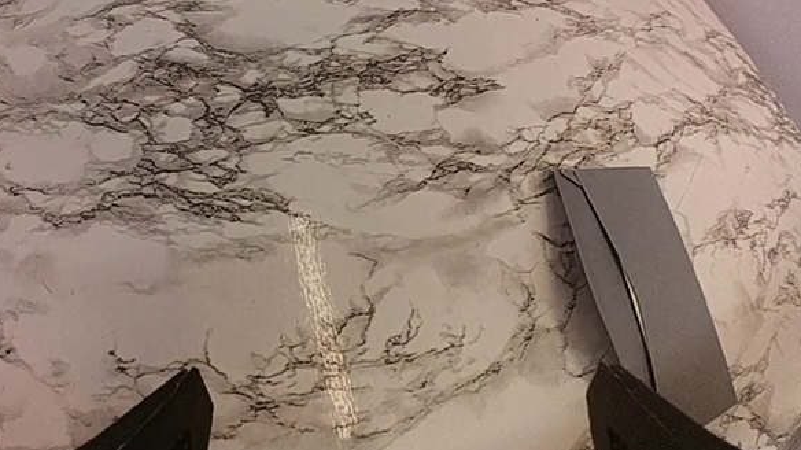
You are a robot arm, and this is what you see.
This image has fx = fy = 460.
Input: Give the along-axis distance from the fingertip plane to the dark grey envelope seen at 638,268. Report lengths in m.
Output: 0.182 m.
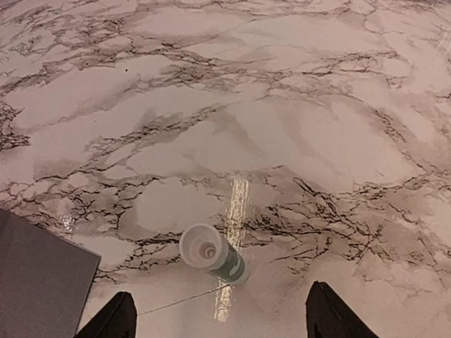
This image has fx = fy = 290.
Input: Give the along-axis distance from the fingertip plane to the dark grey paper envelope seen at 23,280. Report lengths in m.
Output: 0.066 m.
